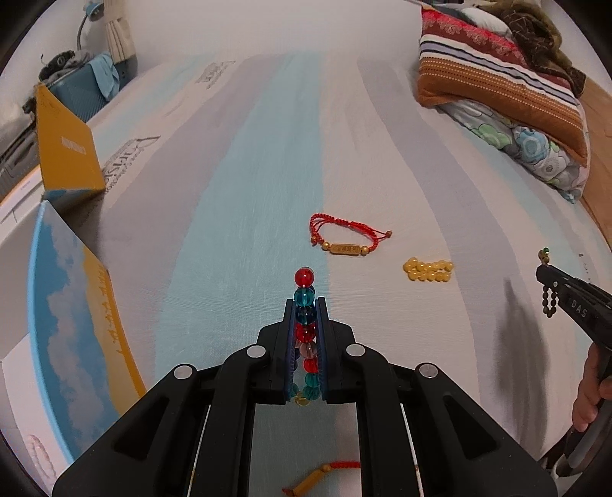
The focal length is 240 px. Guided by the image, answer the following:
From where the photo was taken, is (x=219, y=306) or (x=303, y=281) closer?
(x=303, y=281)

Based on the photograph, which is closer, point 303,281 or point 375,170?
point 303,281

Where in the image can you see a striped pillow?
(493,84)

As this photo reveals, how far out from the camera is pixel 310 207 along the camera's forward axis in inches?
10.38

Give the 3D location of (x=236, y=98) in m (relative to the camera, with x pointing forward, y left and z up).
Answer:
(0.485, 0.170, 0.385)

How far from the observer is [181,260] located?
0.691 feet

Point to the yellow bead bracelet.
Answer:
(428, 270)

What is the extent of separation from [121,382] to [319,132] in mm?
444

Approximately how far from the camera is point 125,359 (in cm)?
13.8

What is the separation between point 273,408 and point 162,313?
0.126m

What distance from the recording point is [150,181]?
0.284m

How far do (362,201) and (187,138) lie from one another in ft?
1.105

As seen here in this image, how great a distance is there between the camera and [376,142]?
0.383 metres

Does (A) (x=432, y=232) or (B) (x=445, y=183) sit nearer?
(A) (x=432, y=232)

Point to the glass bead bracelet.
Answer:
(305, 302)

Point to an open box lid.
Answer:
[76, 332]

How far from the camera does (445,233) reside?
0.843 feet

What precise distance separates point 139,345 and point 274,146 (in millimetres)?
328

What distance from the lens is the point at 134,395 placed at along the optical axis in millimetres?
118

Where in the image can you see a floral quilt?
[535,149]

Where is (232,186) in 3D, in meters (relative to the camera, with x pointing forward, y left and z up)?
(0.279, 0.090, 0.081)

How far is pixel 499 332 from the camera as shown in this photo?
18.2 centimetres

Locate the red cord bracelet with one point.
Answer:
(344, 239)
